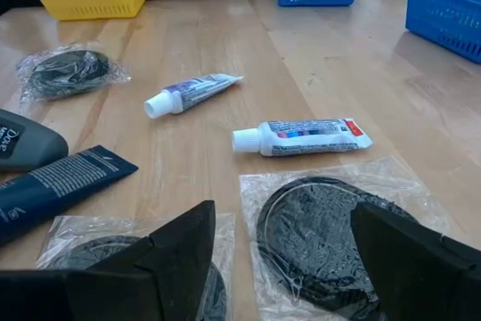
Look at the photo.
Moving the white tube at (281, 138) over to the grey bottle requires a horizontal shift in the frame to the left.
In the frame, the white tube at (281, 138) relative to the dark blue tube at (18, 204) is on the right.
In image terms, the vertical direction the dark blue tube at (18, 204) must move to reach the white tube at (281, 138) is up.
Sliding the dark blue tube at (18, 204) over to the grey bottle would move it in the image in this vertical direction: up.
